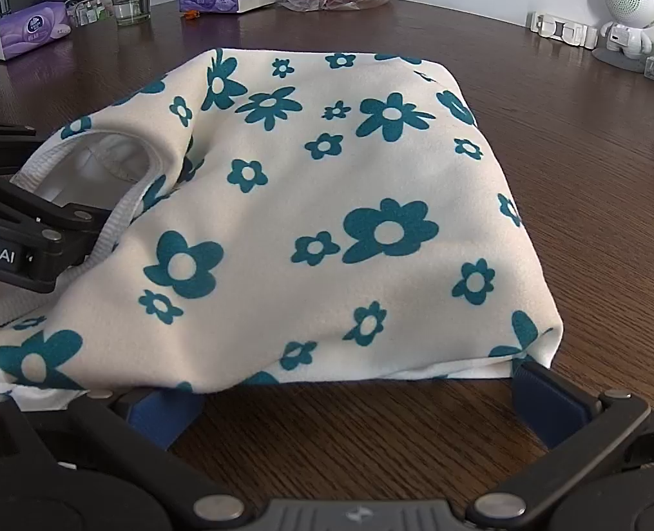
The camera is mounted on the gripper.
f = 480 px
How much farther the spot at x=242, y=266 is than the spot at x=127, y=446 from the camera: 7.3 cm.
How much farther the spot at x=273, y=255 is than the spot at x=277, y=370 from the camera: 2.5 cm.
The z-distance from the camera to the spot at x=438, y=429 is 14.7 cm.
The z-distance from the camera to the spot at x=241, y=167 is 16.3 cm.
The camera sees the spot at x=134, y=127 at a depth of 15.1 cm.
